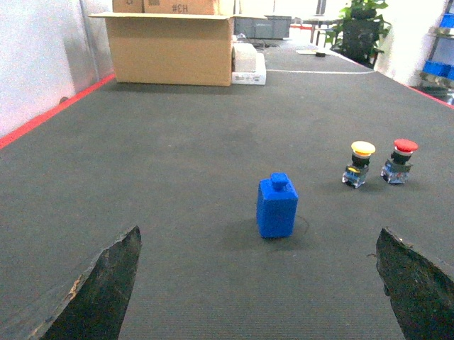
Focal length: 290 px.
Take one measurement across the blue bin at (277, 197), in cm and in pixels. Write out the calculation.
Physical size ≈ 9.3 cm
Edges: (275, 237), (279, 173)
Size in pixels = √((279 − 275)² + (237 − 173)²) = 64 px
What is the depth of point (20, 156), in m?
0.612
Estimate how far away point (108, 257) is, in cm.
8.0
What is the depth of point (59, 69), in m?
0.930
